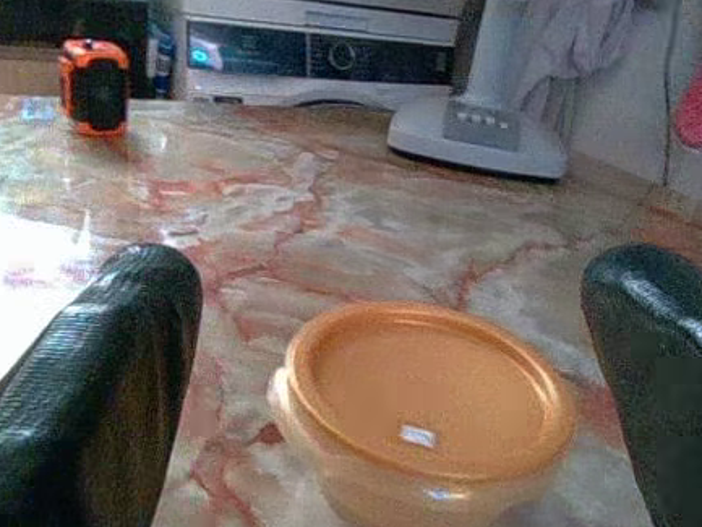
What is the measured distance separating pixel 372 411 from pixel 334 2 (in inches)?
38.97

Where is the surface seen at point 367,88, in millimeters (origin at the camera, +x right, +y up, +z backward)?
(30, 317, -1186)

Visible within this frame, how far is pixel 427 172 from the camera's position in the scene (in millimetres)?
769

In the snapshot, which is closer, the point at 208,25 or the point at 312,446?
the point at 312,446

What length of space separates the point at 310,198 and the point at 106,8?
65.3cm

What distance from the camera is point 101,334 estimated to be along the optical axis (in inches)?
2.92

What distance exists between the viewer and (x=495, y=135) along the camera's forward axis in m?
0.799

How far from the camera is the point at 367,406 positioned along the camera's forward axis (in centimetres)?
27.0

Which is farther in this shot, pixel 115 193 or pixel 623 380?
pixel 115 193

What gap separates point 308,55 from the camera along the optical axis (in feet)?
3.713

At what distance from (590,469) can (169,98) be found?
0.987 m

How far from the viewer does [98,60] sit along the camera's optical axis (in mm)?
673

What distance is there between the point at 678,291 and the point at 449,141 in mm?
720

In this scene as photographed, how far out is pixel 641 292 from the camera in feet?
0.291

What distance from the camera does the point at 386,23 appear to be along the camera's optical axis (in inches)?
45.89

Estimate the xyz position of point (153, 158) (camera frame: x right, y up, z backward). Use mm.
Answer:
(-201, 107, -667)

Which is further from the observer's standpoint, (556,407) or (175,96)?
(175,96)

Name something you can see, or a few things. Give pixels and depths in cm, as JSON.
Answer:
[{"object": "orange lidded container", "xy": [422, 414], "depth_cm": 27.1}]
